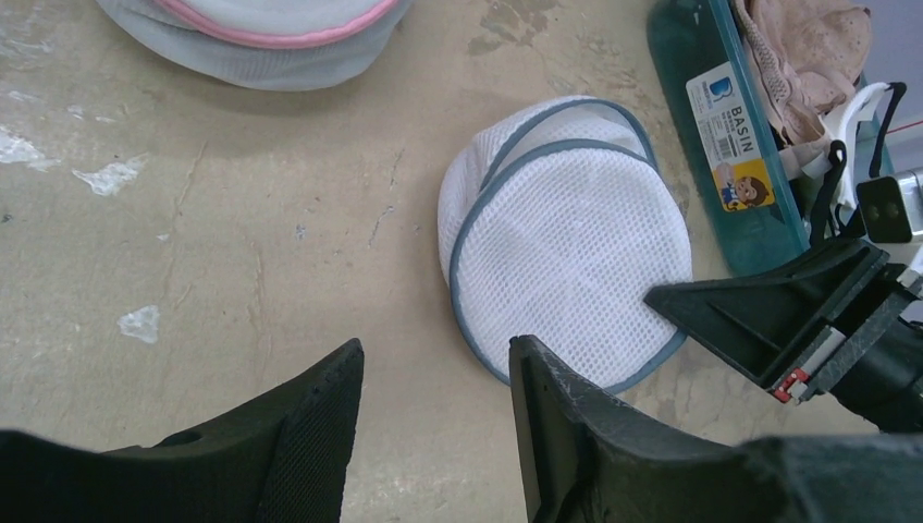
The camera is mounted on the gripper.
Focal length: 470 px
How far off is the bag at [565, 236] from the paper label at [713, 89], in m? 0.234 m
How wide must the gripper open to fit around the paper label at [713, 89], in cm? 4.5 cm
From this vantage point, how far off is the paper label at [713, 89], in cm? 39.8 cm
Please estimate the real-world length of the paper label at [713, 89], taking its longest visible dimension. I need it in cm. 12.2 cm
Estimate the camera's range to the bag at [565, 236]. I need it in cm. 28.2 cm
